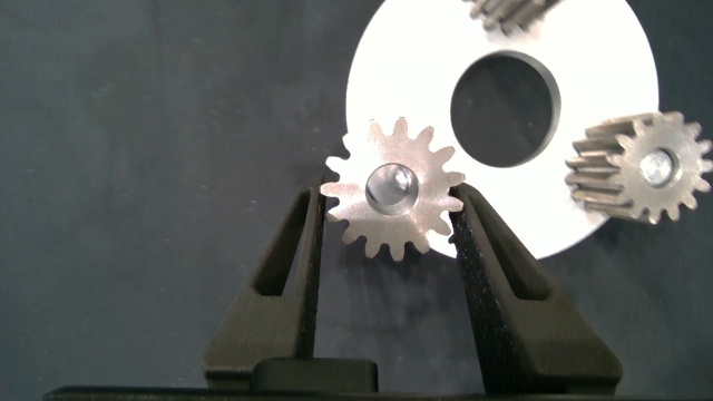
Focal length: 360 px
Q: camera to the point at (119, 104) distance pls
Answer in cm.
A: It's about 15.6 cm away.
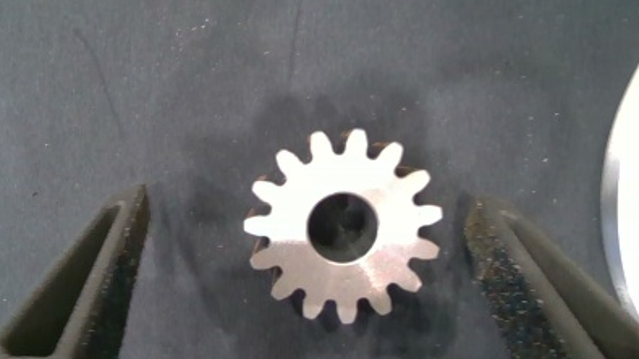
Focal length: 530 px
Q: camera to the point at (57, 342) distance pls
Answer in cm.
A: It's about 7.9 cm away.
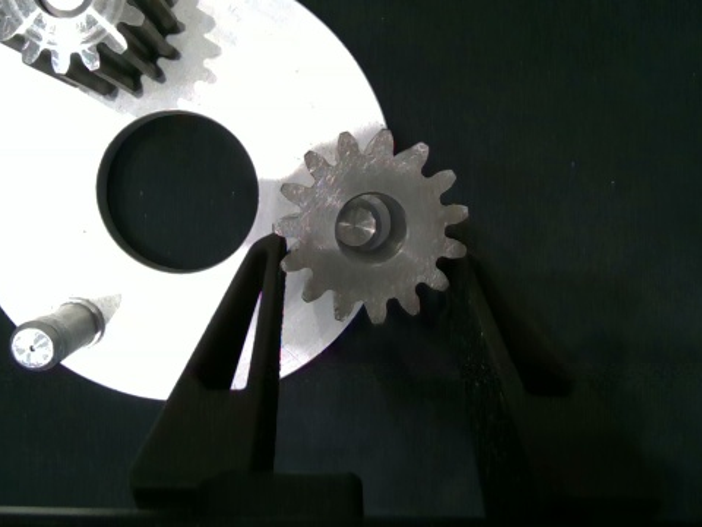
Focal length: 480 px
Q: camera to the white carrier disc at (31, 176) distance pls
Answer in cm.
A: It's about 13.9 cm away.
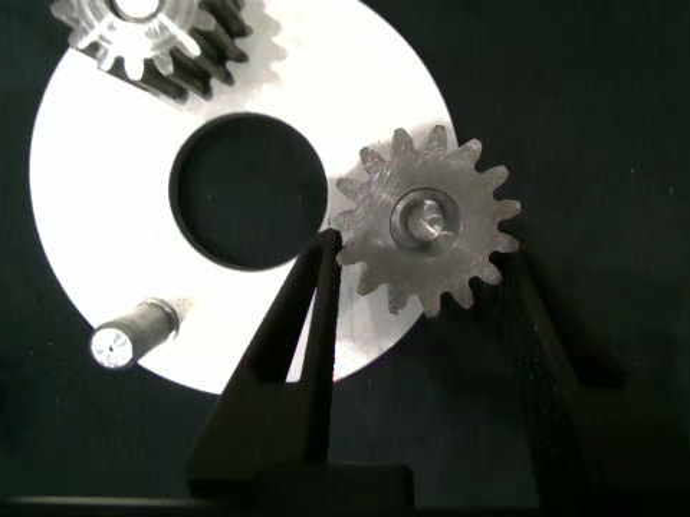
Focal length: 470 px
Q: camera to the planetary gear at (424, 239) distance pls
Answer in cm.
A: It's about 10.7 cm away.
